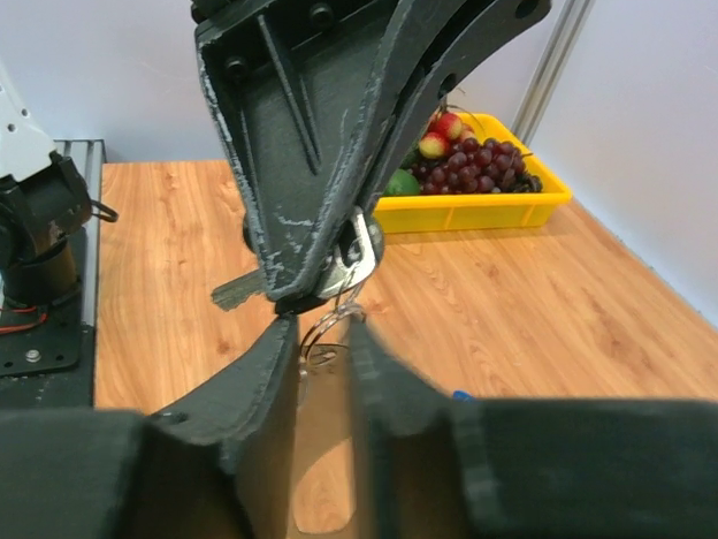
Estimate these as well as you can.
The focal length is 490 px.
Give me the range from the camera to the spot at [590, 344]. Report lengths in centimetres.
57.9 cm
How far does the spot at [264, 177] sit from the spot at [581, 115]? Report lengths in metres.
0.823 m
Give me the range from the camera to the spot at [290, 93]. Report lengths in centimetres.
13.7 cm
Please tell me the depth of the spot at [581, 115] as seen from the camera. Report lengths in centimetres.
82.9 cm
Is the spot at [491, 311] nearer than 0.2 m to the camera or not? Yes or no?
no
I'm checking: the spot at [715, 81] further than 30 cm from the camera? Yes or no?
yes
